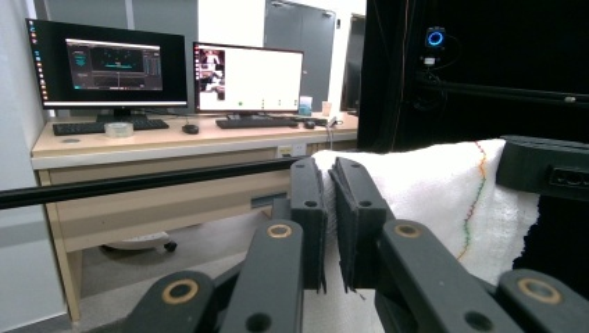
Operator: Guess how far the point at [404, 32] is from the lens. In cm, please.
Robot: 123.5 centimetres.
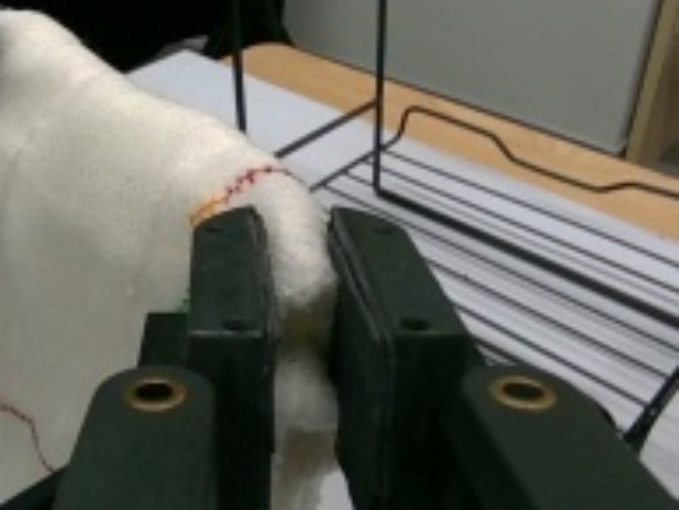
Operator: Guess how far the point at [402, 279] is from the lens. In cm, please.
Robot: 9.0 centimetres.
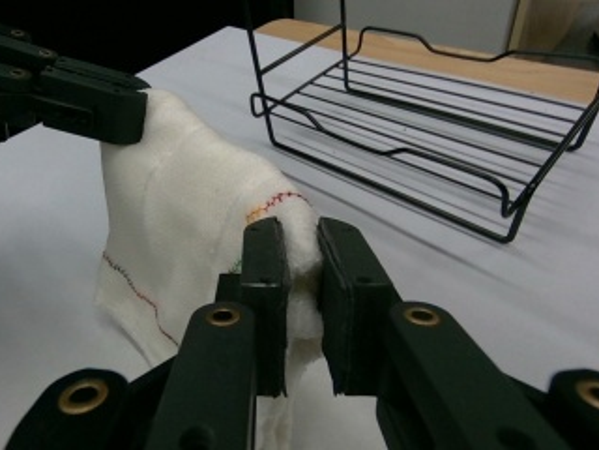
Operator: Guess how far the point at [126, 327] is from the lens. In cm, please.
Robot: 22.2 centimetres.
